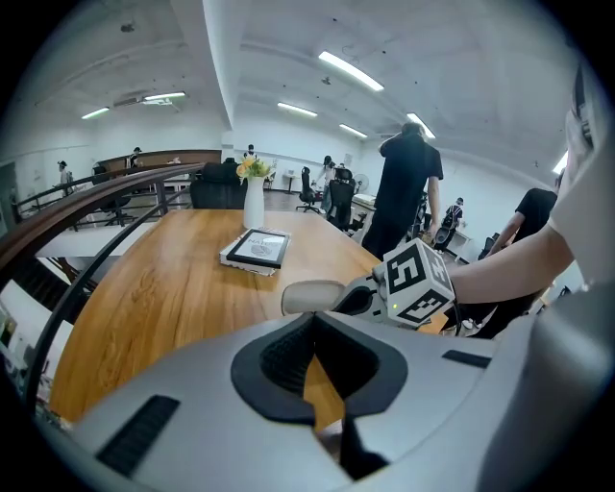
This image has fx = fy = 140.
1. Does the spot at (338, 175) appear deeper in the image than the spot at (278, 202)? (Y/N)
N.
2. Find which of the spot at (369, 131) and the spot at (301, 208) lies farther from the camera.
In this photo, of the spot at (369, 131) and the spot at (301, 208), the more distant one is the spot at (369, 131).
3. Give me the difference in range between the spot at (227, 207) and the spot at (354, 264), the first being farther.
Relative to the camera, the spot at (227, 207) is deeper than the spot at (354, 264) by 0.47 metres.
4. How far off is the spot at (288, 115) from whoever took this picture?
Measured from the camera, the spot at (288, 115) is 4.30 metres away.
